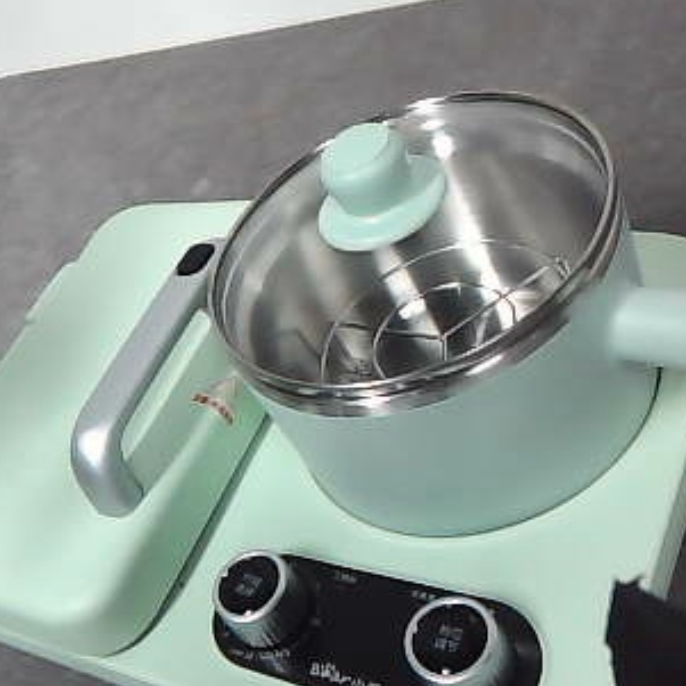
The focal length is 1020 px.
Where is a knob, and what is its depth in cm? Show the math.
Pixel: (260, 595)
Edge pixels: (229, 566), (297, 634)
Span in pixels = sqrt((297 - 229)**2 + (634 - 566)**2) = 96 px
True span ~ 3.7 cm
Distance = focal length * true span / span in pixels = 1020 * 3.7 / 96 = 39.3 cm
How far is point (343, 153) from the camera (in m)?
0.359
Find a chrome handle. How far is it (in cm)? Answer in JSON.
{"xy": [108, 482], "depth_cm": 42.7}
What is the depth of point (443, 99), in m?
0.412
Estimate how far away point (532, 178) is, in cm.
38.2
